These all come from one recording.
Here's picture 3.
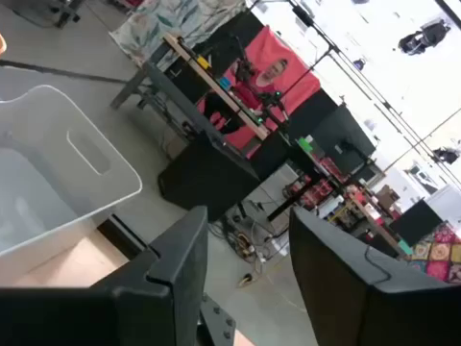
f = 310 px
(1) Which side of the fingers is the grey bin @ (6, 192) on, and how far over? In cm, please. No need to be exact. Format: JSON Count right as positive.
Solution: {"right_cm": -20}
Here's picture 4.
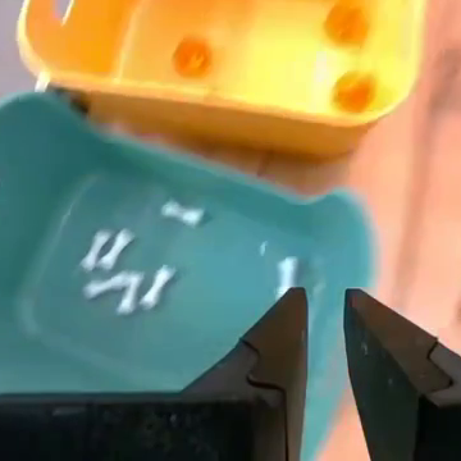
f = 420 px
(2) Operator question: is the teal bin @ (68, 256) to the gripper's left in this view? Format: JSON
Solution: {"estimate": true}
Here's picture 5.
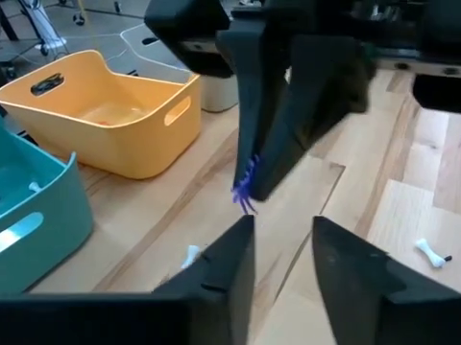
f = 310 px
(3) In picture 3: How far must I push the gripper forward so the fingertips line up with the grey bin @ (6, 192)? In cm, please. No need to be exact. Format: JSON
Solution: {"estimate_cm": 15}
